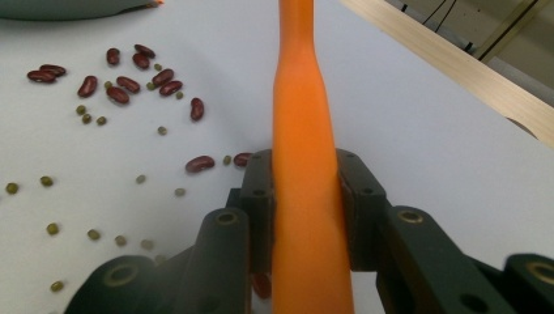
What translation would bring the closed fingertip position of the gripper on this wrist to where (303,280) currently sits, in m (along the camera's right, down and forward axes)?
(-0.002, 0.025, -0.041)

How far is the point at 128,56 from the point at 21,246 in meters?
0.13

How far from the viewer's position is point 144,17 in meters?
0.22

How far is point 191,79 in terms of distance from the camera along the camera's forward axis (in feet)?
0.65

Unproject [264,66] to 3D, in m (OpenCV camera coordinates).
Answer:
(-0.009, -0.069, 0.217)

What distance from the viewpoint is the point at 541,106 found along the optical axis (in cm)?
29.0

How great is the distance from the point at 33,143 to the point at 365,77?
0.740 feet

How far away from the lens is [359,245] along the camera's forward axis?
0.08 metres

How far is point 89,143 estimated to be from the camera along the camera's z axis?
6.19 inches

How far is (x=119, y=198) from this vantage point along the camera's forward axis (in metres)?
0.14

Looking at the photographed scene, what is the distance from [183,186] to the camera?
15.3 centimetres

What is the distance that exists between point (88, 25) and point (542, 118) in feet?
1.35

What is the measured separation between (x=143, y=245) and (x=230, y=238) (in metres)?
0.09

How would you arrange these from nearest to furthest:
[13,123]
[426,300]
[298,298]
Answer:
1. [426,300]
2. [298,298]
3. [13,123]

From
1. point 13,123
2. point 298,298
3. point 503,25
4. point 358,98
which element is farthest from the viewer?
point 503,25

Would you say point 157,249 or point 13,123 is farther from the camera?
point 13,123

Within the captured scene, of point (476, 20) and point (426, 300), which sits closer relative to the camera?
point (426, 300)

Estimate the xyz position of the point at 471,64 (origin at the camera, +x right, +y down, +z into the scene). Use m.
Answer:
(0.213, -0.100, 0.309)

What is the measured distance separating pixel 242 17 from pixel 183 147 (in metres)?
0.14

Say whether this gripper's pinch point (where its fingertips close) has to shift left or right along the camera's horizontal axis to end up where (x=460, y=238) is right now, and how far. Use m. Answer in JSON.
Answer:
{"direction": "right", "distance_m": 0.100}

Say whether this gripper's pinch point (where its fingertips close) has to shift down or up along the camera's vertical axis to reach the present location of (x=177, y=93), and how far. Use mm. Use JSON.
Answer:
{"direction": "up", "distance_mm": 48}

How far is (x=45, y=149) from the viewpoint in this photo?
0.494 ft

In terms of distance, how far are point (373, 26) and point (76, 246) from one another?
289 millimetres

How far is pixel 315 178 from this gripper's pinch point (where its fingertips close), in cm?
3.9

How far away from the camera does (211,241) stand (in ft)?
0.20

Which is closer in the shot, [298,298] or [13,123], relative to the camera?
[298,298]

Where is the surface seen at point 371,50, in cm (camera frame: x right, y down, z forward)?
(8.5, -9.5, 25.3)
